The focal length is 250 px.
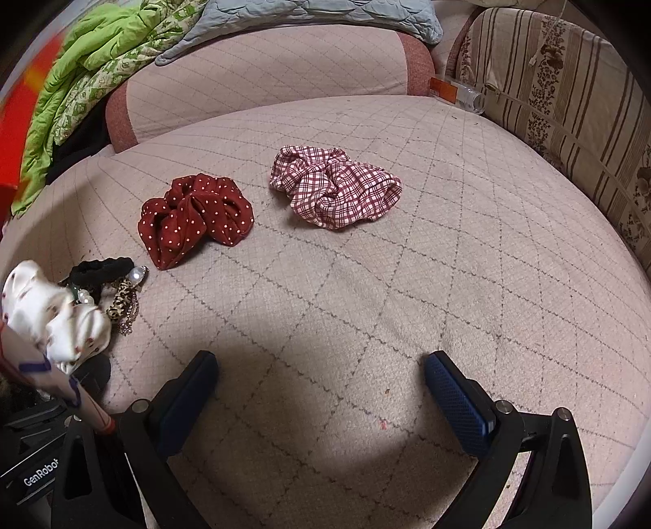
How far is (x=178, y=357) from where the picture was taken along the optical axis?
0.366 ft

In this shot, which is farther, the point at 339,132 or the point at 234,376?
the point at 339,132

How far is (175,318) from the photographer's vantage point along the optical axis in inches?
4.96

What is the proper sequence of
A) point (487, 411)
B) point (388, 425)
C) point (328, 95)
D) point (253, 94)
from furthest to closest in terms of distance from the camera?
point (328, 95)
point (253, 94)
point (388, 425)
point (487, 411)

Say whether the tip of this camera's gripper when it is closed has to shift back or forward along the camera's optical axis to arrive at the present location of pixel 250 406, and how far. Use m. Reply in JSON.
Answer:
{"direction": "back", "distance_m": 0.032}

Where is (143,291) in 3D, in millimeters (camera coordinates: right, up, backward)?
(-120, -7, -138)

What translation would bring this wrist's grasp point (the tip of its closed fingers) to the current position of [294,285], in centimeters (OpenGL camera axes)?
(-1.6, 3.4, -0.8)

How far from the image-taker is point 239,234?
0.516 ft

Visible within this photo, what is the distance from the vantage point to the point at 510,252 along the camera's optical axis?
0.142 m

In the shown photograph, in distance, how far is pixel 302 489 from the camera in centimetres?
7.4

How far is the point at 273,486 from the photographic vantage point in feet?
0.245

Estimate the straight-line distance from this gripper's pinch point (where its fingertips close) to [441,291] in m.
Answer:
0.073

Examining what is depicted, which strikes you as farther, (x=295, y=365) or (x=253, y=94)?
(x=253, y=94)

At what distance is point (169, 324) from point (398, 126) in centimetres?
33.1

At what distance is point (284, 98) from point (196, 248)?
0.436 metres

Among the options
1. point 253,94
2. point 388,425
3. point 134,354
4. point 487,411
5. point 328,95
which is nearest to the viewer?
point 487,411

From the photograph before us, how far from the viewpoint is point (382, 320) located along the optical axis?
12.2 centimetres

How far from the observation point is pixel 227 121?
0.328 m

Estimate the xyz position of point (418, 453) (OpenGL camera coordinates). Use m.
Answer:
(0.041, -0.072, -0.081)

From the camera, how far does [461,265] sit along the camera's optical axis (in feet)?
0.457

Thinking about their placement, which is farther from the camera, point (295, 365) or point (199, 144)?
point (199, 144)

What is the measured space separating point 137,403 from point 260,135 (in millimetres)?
306

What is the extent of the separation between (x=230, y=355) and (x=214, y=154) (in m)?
0.245

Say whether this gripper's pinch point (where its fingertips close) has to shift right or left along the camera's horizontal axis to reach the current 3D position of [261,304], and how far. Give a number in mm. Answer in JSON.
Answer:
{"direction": "left", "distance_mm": 33}

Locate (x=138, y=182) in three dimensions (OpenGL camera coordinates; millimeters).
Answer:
(-228, 123, -232)

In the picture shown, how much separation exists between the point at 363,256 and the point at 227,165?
18.1 centimetres

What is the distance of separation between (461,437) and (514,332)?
0.256ft
